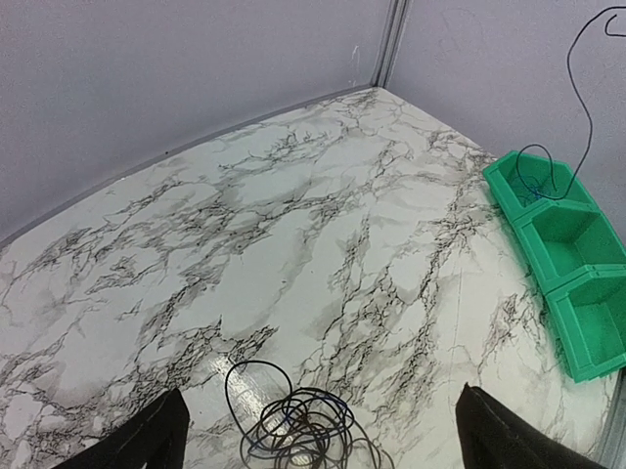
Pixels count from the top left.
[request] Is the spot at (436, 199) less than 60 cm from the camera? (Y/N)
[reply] Y
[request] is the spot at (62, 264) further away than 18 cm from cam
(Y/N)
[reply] Y
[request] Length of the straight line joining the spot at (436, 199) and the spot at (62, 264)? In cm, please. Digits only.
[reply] 52.1
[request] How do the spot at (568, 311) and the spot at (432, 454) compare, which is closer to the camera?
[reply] spot at (432, 454)
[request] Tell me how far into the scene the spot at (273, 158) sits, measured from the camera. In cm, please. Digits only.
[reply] 48.4
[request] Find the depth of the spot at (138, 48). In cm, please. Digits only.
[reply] 33.9
